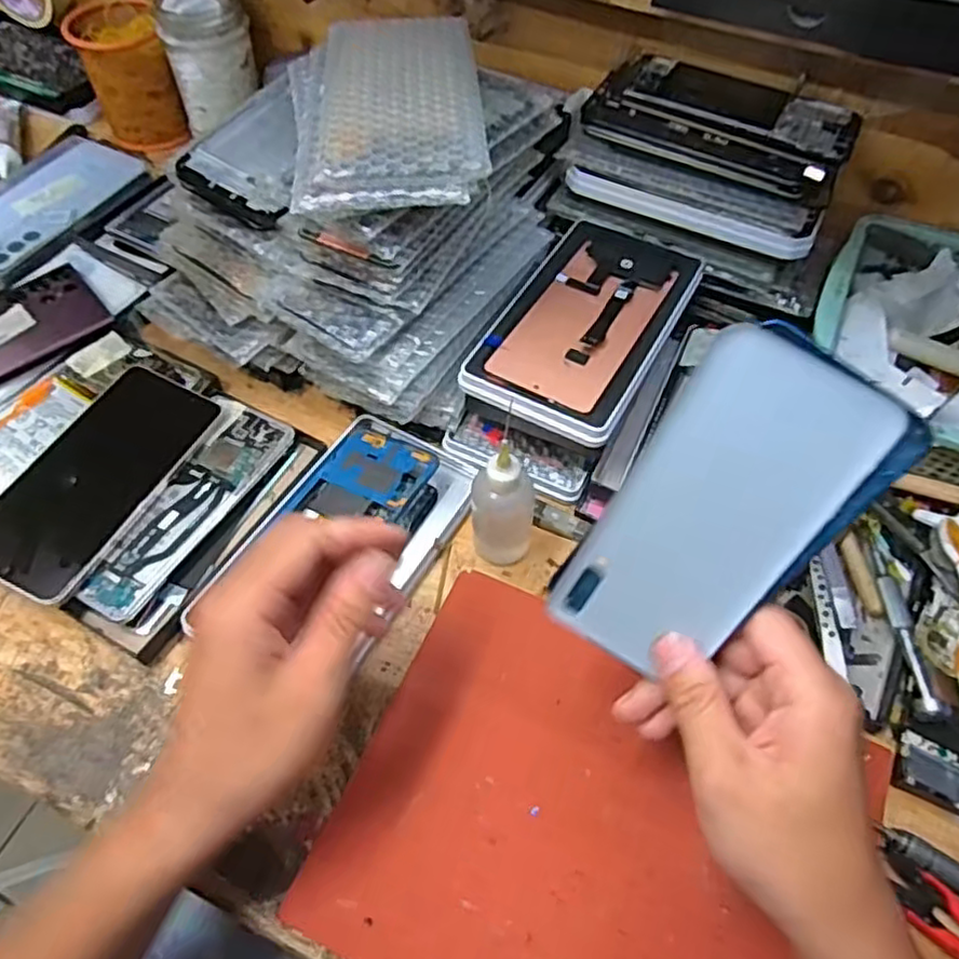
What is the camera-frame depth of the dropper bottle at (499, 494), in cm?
39.4
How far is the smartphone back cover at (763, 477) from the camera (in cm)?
28.7
